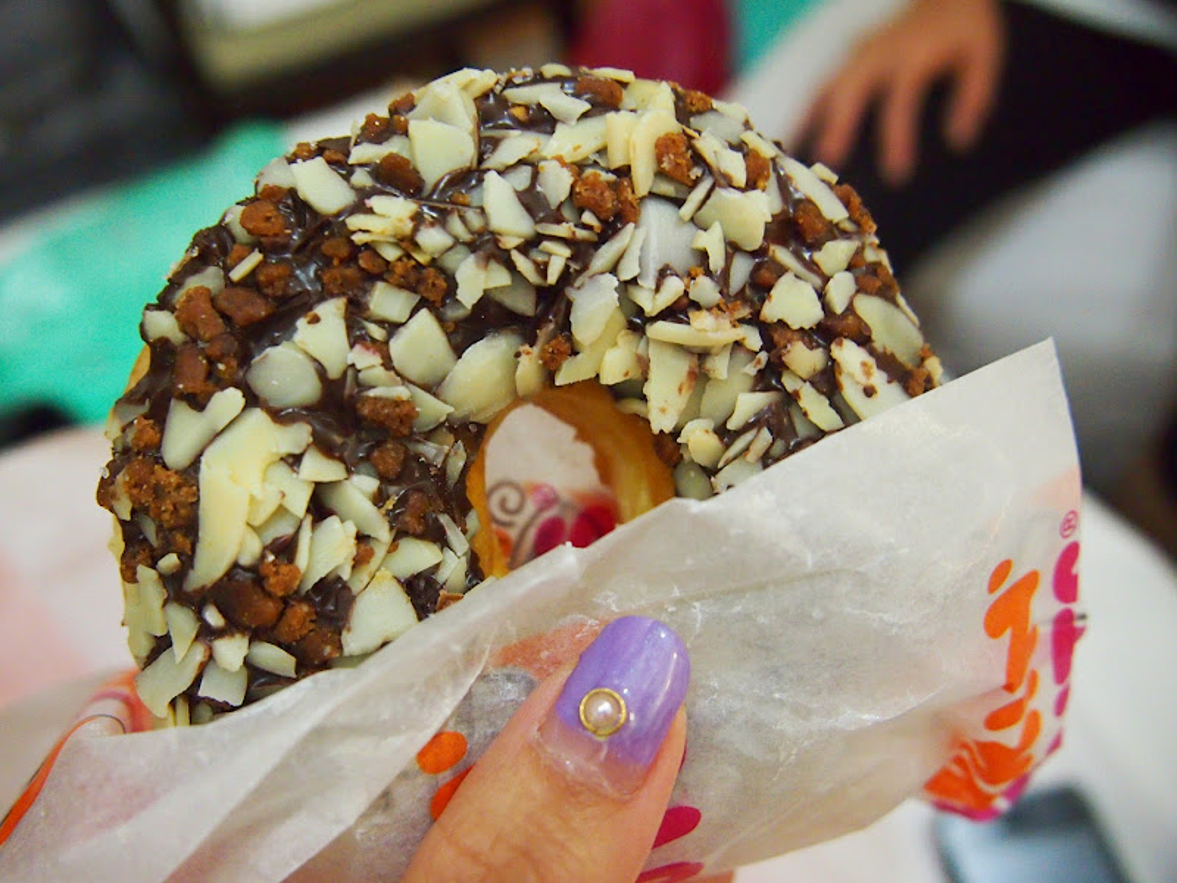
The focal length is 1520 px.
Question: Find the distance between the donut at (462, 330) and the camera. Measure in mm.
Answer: 156 mm

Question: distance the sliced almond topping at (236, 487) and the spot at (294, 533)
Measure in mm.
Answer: 7 mm

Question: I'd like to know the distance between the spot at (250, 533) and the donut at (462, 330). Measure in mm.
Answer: 29 mm

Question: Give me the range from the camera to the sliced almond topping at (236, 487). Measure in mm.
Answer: 147 mm

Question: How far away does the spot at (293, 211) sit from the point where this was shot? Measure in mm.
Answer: 156 mm

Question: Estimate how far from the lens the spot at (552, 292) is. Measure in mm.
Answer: 158 mm

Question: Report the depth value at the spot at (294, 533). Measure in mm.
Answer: 150 mm

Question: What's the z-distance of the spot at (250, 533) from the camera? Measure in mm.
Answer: 149 mm

